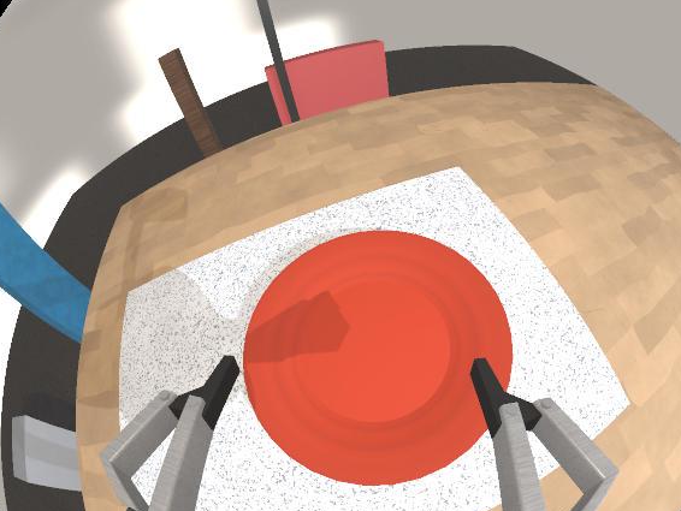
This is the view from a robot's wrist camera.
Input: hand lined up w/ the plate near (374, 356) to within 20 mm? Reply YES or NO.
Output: NO.
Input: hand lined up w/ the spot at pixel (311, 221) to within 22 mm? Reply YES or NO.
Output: NO.
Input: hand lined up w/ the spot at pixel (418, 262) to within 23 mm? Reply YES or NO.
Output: NO.
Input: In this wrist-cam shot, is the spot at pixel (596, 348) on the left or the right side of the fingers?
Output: I'd say right.
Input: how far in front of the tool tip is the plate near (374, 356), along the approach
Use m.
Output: It's 0.060 m.
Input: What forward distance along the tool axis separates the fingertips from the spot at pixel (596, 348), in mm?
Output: About 41 mm, forward only.
